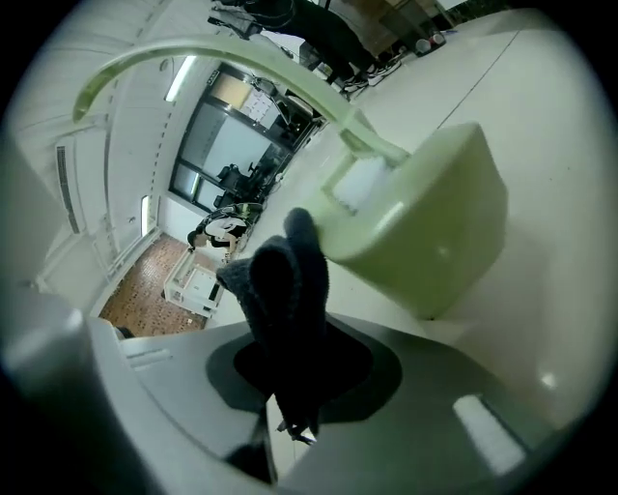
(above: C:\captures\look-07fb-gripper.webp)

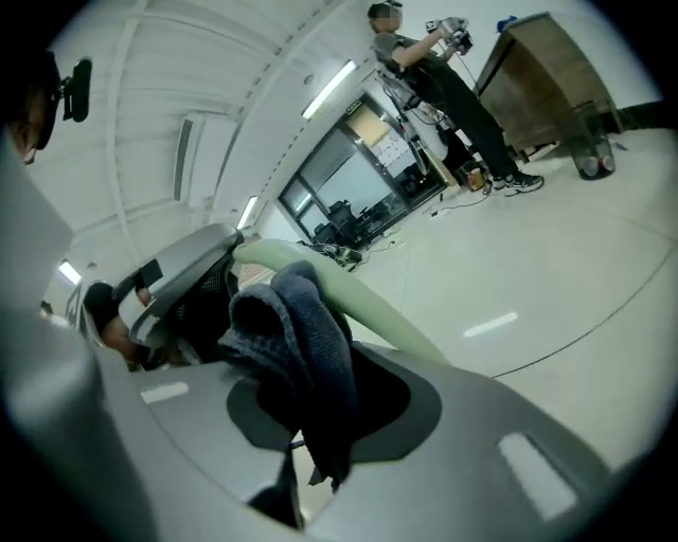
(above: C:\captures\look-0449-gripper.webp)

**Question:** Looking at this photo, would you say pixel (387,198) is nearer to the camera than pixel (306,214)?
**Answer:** Yes

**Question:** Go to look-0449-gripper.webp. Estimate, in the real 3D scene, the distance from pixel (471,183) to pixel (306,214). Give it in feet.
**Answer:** Looks like 12.3 feet.

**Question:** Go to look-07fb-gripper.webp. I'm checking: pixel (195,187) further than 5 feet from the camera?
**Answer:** Yes

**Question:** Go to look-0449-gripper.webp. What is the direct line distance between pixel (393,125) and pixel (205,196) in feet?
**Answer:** It's about 12.1 feet.

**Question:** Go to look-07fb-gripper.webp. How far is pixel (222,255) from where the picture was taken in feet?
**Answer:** The camera is 12.9 feet from pixel (222,255).

